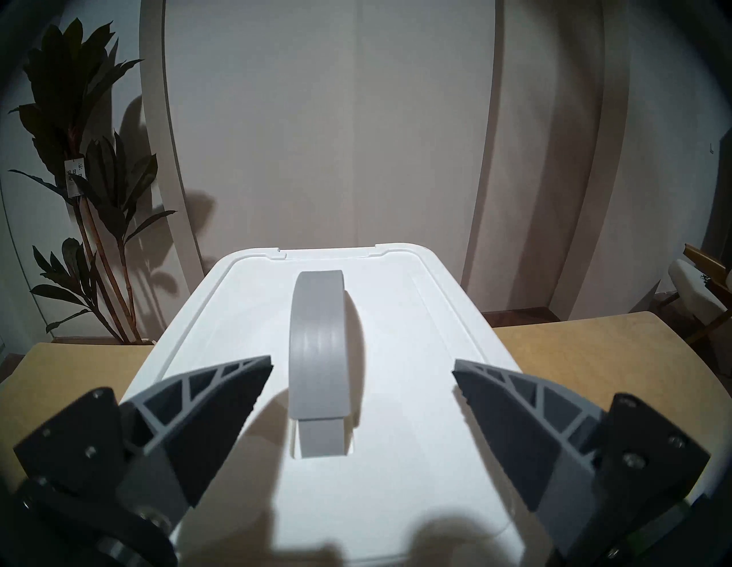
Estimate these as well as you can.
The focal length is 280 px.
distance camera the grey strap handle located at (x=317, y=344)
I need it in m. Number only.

0.115

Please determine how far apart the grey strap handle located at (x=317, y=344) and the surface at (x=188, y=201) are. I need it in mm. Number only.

1404

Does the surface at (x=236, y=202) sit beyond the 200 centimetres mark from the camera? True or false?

False

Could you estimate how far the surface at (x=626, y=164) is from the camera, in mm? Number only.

1130

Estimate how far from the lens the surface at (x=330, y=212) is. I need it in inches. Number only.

51.2

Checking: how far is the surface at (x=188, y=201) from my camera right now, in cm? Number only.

120.9

